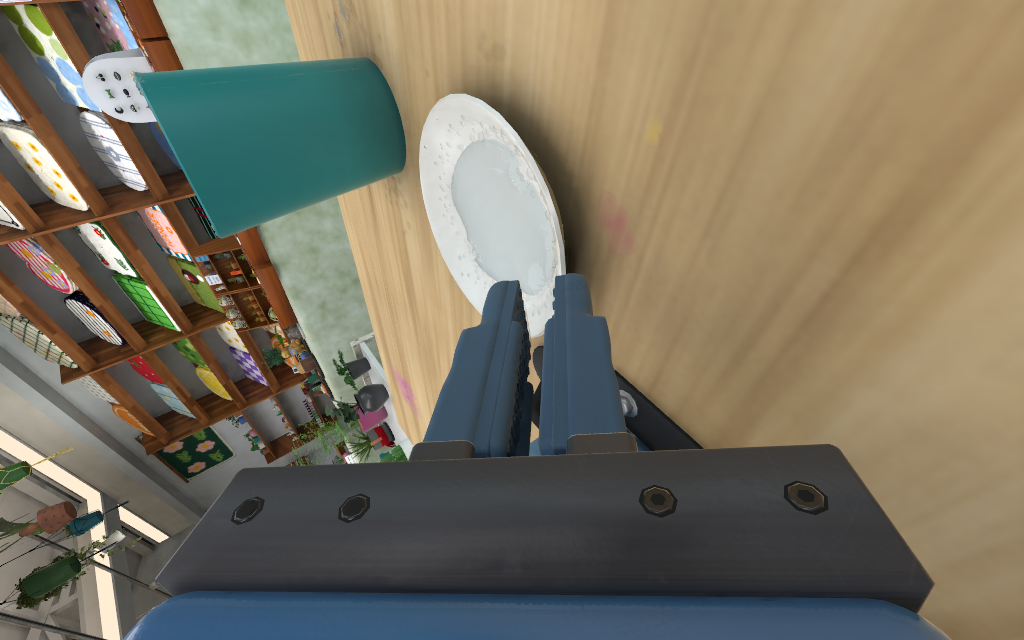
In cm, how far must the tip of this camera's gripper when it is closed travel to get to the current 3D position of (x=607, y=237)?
5.4

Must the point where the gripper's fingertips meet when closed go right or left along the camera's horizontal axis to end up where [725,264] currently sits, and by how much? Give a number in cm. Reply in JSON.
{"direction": "right", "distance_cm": 6.1}

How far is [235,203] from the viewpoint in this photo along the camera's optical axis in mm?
255

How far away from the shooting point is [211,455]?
217.68 inches

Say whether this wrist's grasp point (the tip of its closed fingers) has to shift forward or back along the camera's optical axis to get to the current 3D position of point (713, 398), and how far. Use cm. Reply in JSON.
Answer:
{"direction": "forward", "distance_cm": 2.1}

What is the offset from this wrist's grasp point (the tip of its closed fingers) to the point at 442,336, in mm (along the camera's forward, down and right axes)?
(268, 19, -78)

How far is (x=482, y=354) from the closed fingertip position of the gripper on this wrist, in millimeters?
48

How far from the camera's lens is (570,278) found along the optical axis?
13.9 cm

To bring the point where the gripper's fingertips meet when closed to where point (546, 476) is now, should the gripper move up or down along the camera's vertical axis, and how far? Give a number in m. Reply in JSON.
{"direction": "down", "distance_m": 0.025}

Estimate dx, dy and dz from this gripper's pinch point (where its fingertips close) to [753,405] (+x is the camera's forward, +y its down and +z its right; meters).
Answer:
(0.007, 0.034, 0.078)

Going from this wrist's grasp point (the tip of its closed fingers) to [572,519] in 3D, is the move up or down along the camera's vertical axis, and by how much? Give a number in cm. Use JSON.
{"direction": "down", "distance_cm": 2.9}

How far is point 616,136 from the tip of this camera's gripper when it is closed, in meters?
0.070

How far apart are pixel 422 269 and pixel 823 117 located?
12.60 inches

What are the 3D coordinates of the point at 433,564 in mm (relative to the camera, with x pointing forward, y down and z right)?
(55, 31, -10)

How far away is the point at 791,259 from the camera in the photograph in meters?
0.127

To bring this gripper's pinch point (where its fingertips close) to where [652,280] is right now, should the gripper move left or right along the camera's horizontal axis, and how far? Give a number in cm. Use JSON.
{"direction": "right", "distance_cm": 4.6}

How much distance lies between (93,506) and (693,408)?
6722 millimetres

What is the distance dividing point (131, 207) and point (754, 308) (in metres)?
4.219

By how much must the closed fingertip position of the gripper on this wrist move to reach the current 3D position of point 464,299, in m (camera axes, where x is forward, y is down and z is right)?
(0.185, -0.013, -0.048)

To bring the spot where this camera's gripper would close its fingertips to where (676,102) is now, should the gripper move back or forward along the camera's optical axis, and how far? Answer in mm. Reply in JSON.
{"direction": "back", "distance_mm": 18}
